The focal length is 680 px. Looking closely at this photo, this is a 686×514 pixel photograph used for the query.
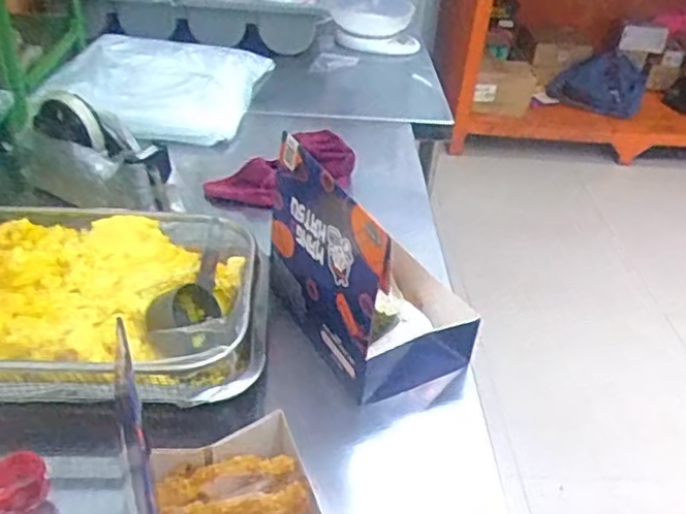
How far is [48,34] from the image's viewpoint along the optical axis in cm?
108.2

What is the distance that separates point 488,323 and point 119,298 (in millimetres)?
1956

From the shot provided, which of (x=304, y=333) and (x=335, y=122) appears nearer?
(x=304, y=333)

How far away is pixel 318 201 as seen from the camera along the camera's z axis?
1.743 ft

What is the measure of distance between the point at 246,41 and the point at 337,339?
729 mm

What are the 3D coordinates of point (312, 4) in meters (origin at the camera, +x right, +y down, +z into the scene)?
(-0.053, -0.437, 1.181)

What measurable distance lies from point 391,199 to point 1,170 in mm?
771

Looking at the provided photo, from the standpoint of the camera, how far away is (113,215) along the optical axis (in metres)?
0.620

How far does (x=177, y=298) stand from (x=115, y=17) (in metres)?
0.722

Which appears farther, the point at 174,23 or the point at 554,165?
the point at 554,165

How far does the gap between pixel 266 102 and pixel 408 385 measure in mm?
618

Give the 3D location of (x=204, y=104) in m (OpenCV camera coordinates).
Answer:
(-0.187, -0.205, 0.921)

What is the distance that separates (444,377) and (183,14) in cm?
80.3

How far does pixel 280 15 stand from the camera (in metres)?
1.123

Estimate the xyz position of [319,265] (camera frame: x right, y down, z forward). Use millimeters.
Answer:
(-19, 7, 553)

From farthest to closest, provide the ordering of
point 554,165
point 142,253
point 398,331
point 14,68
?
point 554,165
point 14,68
point 142,253
point 398,331

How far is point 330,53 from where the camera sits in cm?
119.5

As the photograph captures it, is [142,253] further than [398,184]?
No

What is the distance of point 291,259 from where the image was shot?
59.9 cm

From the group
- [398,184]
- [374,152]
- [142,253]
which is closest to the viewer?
[142,253]

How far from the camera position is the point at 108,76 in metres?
0.948

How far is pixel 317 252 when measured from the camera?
54.8 centimetres

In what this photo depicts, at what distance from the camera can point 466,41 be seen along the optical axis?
8.986 feet
